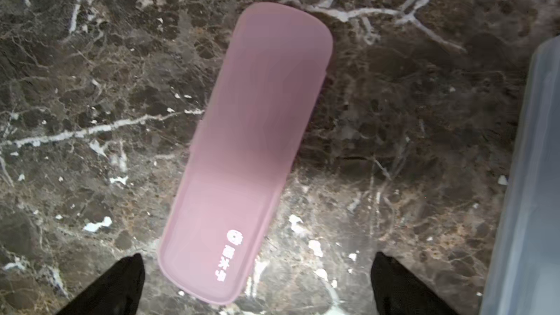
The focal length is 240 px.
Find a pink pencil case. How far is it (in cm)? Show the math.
Position in the image: (247, 139)
Edges: (189, 294), (295, 9)
Apparent size = sqrt((295 - 189)^2 + (294 - 9)^2) = 304 px
Real size: about 23.9 cm
Distance from the camera = focal length * real size / apparent size = 240 * 23.9 / 304 = 18.9 cm
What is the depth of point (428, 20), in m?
0.17
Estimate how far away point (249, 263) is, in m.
0.20
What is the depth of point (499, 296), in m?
0.17
